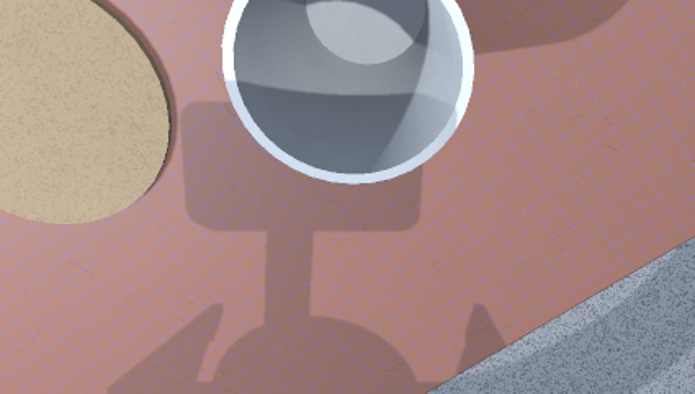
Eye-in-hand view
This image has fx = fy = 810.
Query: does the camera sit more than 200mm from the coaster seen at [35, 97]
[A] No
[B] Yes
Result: [B]
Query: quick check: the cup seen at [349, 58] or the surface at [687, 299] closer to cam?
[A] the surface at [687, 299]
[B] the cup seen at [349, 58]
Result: [B]
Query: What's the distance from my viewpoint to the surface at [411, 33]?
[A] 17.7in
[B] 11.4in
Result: [B]
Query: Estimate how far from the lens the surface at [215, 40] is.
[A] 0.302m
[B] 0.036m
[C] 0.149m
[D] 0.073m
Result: [A]
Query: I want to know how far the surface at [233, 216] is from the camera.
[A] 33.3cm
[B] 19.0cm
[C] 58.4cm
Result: [A]
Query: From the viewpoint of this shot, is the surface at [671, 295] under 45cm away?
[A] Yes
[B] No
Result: [B]
